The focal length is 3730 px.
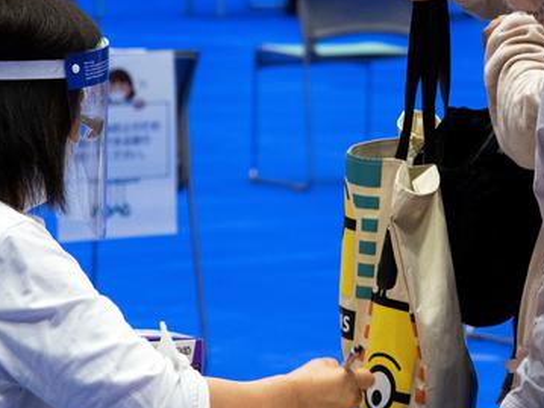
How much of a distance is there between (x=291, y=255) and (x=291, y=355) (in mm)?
2846

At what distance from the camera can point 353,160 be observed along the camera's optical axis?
5.87 m

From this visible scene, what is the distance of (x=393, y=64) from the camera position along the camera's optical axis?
23895 mm

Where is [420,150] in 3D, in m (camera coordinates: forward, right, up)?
(5.89, 0.23, 0.08)

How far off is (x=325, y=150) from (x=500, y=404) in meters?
12.5

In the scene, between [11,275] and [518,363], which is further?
[518,363]

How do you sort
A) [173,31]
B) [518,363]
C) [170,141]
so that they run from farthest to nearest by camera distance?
[173,31] > [170,141] > [518,363]

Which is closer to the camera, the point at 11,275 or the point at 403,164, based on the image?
the point at 11,275

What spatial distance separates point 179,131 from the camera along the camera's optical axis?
11712 millimetres

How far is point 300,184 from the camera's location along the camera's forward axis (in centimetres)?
1648

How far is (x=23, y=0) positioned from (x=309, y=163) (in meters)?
12.3

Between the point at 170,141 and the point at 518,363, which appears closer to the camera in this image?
the point at 518,363

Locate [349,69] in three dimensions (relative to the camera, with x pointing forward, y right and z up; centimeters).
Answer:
(2390, 50, 86)

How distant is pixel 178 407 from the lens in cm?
437

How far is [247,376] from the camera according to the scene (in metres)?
10.9

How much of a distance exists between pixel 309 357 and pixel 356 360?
5.52 m

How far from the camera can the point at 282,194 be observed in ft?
53.6

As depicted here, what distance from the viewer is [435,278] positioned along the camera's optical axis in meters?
5.68

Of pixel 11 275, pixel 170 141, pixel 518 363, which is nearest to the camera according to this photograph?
pixel 11 275

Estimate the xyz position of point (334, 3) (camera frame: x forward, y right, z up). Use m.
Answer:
(16.83, 0.28, 0.90)

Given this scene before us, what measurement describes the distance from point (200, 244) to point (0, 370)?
10.2 metres

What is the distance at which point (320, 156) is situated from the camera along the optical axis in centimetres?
1777

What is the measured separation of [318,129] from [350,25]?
220 cm
